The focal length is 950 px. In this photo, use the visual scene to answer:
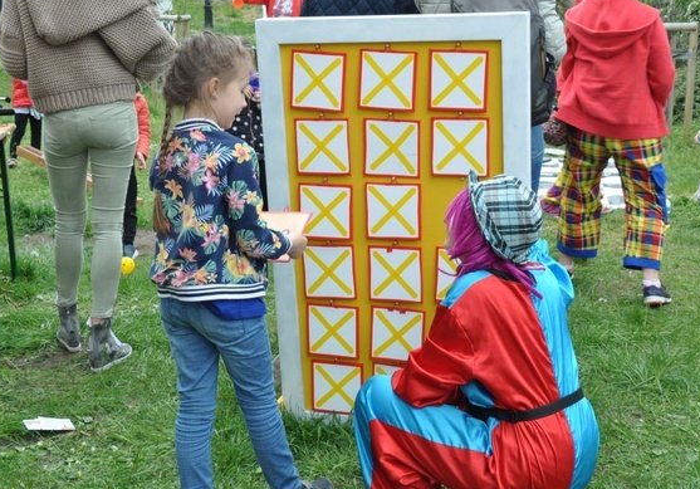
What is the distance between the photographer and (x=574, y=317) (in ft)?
16.1

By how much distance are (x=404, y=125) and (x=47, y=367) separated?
2.15m

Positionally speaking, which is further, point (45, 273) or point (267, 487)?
point (45, 273)

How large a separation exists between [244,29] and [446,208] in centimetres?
1897

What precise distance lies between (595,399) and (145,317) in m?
2.28

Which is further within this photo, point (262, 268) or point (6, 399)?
point (6, 399)

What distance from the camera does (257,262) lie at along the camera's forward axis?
110 inches

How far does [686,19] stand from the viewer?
42.4 feet

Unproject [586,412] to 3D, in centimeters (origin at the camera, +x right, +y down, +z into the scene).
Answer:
(69, 49, 280)

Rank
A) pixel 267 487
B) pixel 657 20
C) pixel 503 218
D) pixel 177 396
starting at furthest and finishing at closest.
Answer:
pixel 657 20 → pixel 177 396 → pixel 267 487 → pixel 503 218

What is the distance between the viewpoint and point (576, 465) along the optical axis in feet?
8.96

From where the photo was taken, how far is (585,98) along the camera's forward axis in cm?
497

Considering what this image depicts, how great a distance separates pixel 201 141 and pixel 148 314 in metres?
2.45

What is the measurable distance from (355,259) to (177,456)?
3.16ft

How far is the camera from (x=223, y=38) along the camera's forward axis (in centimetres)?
273

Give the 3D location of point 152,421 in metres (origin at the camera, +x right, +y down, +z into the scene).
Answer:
(-0.78, 0.70, 3.74)

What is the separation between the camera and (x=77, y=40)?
3760mm

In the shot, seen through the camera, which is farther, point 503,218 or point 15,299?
point 15,299

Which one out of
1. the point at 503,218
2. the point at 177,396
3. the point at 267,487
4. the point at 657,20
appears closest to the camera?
the point at 503,218

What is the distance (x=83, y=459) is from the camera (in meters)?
3.50

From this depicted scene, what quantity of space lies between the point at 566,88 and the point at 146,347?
2.58 m

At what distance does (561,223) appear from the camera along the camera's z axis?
18.1 feet

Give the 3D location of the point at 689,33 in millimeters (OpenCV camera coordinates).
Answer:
(4005, -2492, 11281)
